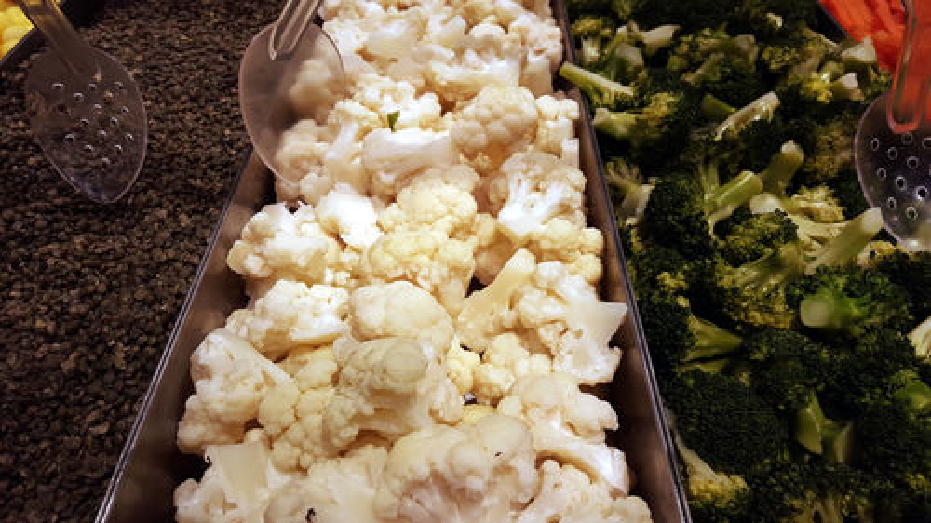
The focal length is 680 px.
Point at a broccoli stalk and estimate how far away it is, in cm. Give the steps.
Location: (712, 488)
Edge pixels: (674, 432), (740, 520)
Size in the image = sqrt((740 - 674)^2 + (520 - 432)^2) = 110 px
Actual size: about 3.8 cm
Distance = focal length * actual size / size in the image = 680 * 3.8 / 110 = 23.5 cm
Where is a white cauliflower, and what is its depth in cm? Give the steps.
Location: (458, 473)
Edge pixels: (377, 492), (535, 456)
Size in the image = sqrt((535 - 377)^2 + (492 - 456)^2) = 162 px
Actual size: about 4.8 cm
Distance = focal length * actual size / size in the image = 680 * 4.8 / 162 = 20.1 cm
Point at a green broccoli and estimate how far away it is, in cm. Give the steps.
Location: (851, 302)
Edge pixels: (790, 293), (909, 308)
Size in the image = sqrt((909 - 790)^2 + (308 - 293)^2) = 120 px
Actual size: about 4.9 cm
Distance = focal length * actual size / size in the image = 680 * 4.9 / 120 = 27.8 cm
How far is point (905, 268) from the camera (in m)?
0.293
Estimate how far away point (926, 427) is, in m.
0.245
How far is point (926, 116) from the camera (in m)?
0.301
